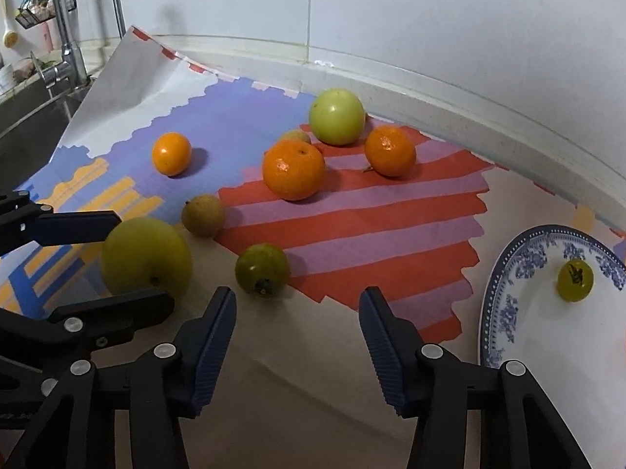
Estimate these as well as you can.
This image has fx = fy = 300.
Q: For a two-finger grasp, how wide is the small orange at (293, 166)? Answer in centimetres. No need to be exact.
A: 4 centimeters
Q: Camera distance of the green apple at (145, 254)? Answer in centimetres. No need to be exact.
A: 12 centimeters
Q: Depth to the small orange at (293, 166), please. Answer in centimetres. No need to be exact.
A: 18 centimeters
